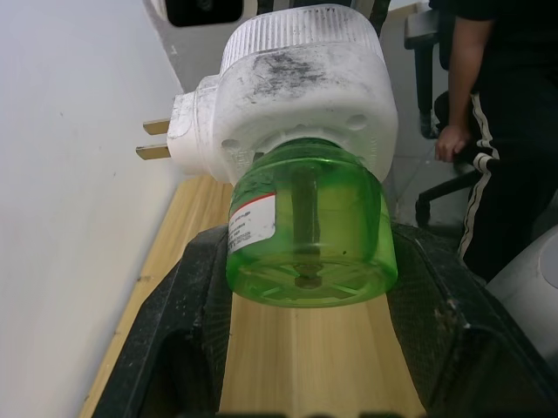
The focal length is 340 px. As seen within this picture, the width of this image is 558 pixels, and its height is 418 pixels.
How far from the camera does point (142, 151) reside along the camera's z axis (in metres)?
0.129

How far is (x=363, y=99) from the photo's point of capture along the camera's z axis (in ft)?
0.272

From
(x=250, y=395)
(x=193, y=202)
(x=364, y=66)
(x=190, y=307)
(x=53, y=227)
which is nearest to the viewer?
(x=190, y=307)

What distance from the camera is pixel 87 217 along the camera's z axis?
0.366 metres

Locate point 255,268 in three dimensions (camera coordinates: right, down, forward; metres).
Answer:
(-0.005, 0.013, 0.073)

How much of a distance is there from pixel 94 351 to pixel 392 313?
1.136 feet

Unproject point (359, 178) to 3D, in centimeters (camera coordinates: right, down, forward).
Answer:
(1.8, -0.7, 7.7)

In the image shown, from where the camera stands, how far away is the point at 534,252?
320 millimetres

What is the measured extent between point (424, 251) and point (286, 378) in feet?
0.749

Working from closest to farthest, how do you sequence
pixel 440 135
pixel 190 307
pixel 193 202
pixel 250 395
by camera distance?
pixel 190 307 → pixel 250 395 → pixel 193 202 → pixel 440 135

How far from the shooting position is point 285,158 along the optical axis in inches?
3.10

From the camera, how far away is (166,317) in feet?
0.201

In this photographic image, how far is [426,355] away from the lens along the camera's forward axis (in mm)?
68

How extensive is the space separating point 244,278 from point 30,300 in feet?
0.953

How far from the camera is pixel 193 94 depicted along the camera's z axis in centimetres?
10.6

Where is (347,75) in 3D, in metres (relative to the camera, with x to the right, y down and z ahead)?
(0.016, -0.033, 0.084)

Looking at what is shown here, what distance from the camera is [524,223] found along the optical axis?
83.3 centimetres

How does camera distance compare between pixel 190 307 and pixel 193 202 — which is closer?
pixel 190 307

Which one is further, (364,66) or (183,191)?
(183,191)

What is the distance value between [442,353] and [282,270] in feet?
0.113

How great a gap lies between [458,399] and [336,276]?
0.032 m

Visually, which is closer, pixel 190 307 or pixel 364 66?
pixel 190 307

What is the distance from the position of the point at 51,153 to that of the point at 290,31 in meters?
0.337
